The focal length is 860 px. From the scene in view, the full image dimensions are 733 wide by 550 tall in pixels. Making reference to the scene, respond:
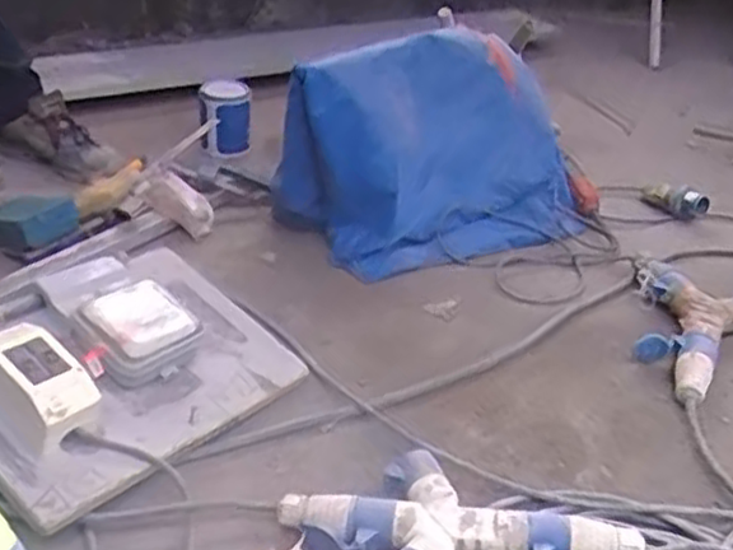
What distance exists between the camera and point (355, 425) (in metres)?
1.072

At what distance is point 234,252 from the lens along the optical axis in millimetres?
1489

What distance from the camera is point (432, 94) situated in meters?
1.454

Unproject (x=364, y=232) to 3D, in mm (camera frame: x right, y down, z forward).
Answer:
(-3, -69, 1390)

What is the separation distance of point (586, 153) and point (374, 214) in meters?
0.737

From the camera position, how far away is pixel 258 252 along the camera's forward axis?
1470 mm

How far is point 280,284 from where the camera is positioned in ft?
4.637

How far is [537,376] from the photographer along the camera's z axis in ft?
4.004

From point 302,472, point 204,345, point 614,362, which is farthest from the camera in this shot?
point 614,362

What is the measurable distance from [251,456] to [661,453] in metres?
0.508

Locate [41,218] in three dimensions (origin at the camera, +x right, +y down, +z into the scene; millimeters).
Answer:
(-536, -93, 1422)

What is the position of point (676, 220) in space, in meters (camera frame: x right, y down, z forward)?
(0.592, -0.103, 1.624)

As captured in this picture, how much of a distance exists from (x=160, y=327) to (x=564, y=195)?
840 mm

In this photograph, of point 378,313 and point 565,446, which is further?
point 378,313

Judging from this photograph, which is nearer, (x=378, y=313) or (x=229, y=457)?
(x=229, y=457)

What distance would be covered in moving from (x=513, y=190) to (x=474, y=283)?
211 millimetres

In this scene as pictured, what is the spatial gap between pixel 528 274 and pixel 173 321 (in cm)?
65.0

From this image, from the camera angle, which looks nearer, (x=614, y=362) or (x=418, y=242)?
(x=614, y=362)

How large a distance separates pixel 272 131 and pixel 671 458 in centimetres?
121.0

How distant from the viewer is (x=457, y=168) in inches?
57.70

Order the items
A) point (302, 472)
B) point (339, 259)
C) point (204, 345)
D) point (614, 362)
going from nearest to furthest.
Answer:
point (302, 472) < point (204, 345) < point (614, 362) < point (339, 259)

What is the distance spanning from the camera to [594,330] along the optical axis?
1.289 m

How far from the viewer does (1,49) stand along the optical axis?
1.518 m
